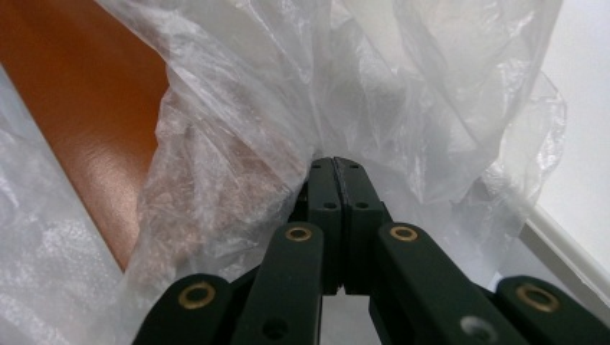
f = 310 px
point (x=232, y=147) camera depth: 12.3 cm
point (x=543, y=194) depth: 13.6 cm
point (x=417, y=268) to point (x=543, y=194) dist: 11.2 cm
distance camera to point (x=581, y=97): 15.6 cm
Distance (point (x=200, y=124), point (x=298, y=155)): 4.2 cm
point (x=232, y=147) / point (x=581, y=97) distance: 17.3 cm
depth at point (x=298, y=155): 12.5 cm
